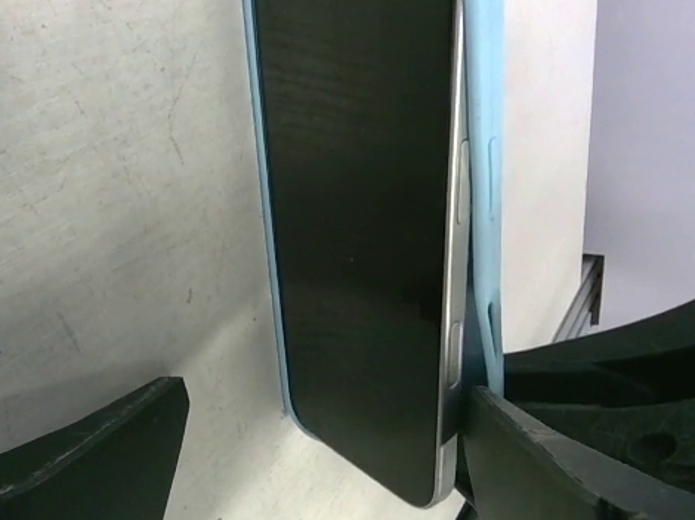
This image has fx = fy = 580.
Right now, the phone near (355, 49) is 8.3 cm from the gripper tips.
